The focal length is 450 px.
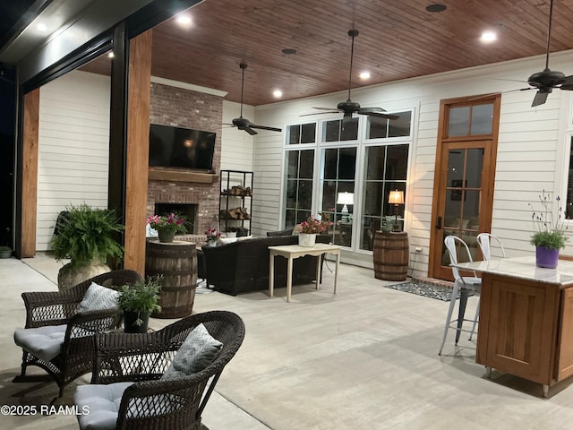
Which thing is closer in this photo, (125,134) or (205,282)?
(125,134)

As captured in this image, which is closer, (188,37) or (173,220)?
(173,220)

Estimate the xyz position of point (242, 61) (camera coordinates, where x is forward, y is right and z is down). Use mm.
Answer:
(7320, -719, -2492)

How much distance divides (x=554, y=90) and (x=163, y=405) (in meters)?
6.39

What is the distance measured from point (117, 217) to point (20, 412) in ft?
6.62

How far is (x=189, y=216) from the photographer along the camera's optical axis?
32.5 ft

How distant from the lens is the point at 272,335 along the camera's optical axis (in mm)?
4461

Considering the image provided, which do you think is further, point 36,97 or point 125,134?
point 36,97

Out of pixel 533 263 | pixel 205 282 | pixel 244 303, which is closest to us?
pixel 533 263

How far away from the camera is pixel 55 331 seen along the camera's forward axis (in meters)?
3.07

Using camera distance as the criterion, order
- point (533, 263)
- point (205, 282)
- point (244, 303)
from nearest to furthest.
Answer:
point (533, 263) < point (244, 303) < point (205, 282)

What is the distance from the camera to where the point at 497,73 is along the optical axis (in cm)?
673

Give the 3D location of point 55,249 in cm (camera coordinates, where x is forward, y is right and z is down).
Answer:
(410, -210, 31)

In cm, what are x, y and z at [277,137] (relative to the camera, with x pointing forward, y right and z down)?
(1073, -22, -184)

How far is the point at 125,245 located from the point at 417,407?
9.58 ft

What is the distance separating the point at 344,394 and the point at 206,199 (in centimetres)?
726

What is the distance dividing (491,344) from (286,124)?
7771 millimetres

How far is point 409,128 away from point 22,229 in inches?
275

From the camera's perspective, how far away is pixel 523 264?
4.01 meters

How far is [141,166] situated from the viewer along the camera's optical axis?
14.4ft

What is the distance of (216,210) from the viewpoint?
10164mm

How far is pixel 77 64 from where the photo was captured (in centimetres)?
554

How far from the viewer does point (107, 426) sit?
1869 millimetres
